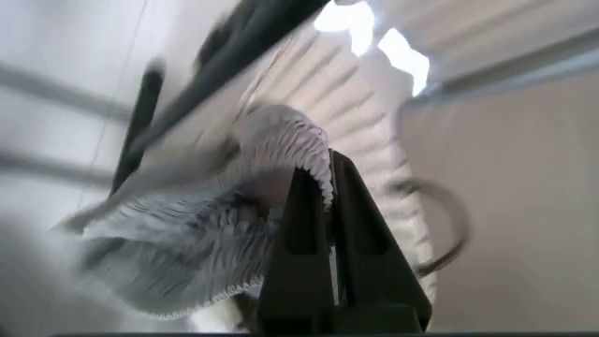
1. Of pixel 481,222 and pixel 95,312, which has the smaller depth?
pixel 95,312
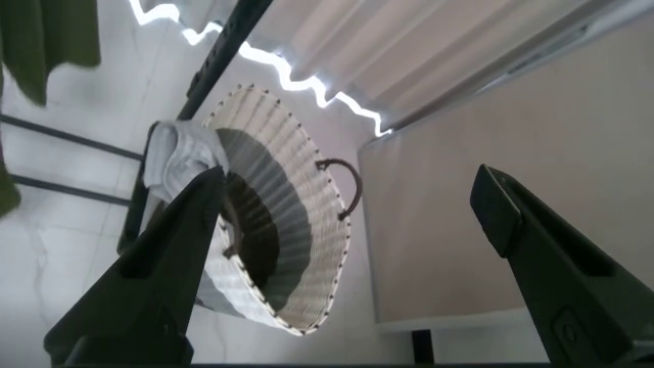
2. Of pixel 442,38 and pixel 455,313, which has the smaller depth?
pixel 455,313
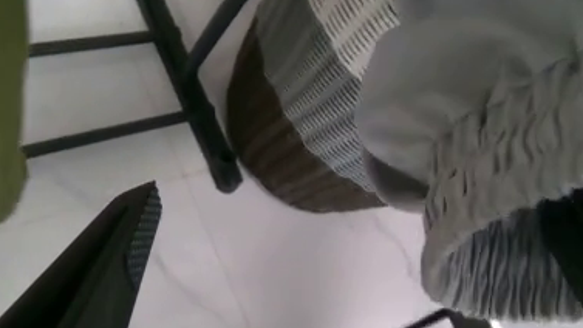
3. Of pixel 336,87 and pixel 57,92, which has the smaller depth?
pixel 336,87
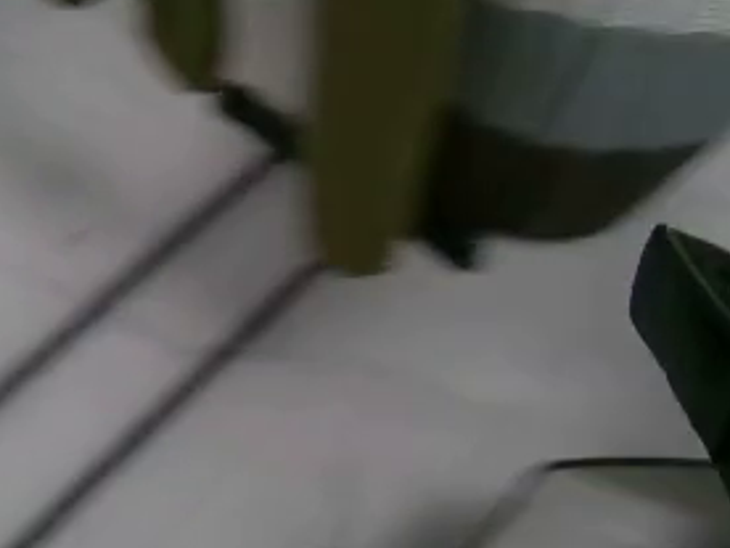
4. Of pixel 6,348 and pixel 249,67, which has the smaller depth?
pixel 6,348
